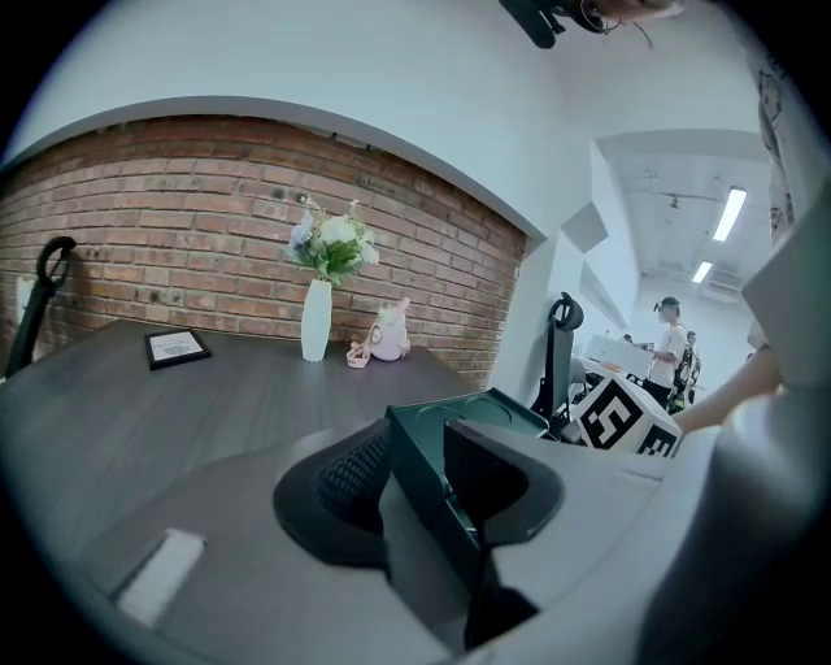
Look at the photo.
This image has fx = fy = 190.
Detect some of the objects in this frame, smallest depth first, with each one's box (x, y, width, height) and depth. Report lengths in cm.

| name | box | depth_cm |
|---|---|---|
| white flower vase | [301, 279, 30, 83] | 45.4 |
| pink pig figurine | [347, 297, 63, 72] | 57.0 |
| black office chair | [531, 292, 53, 147] | 85.7 |

